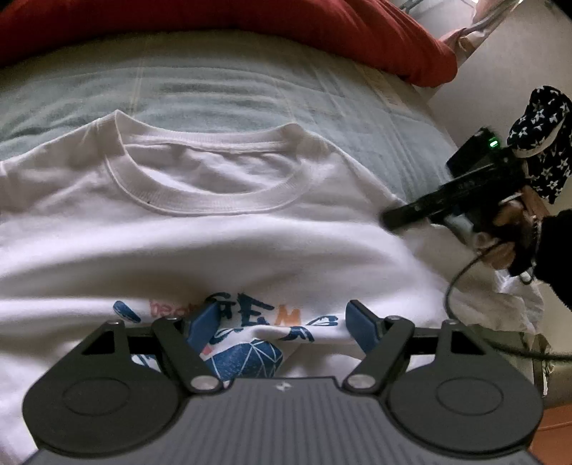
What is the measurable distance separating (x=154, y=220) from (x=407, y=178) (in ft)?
0.906

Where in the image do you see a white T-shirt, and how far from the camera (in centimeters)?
(221, 235), 16.7 centimeters

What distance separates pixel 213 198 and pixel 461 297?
0.881 ft

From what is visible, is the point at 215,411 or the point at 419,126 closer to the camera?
the point at 215,411

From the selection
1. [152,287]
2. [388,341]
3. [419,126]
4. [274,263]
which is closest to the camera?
[388,341]

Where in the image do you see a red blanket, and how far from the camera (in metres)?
(250, 21), 0.301 metres

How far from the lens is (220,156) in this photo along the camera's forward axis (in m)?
0.196

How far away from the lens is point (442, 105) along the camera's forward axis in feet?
4.323

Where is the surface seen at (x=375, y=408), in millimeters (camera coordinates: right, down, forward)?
(21, 39, 50)

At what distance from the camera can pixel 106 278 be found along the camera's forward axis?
0.425 feet

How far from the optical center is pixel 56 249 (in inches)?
4.83

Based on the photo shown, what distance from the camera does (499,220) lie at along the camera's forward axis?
223mm

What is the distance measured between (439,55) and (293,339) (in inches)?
27.10

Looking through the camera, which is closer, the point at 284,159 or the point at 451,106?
the point at 284,159

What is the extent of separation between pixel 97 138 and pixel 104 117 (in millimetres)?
18

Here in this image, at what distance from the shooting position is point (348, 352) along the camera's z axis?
146 millimetres

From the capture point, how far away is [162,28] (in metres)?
0.256

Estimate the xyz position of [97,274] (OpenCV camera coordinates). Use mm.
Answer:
(-108, 20, 128)

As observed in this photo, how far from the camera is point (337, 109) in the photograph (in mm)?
300
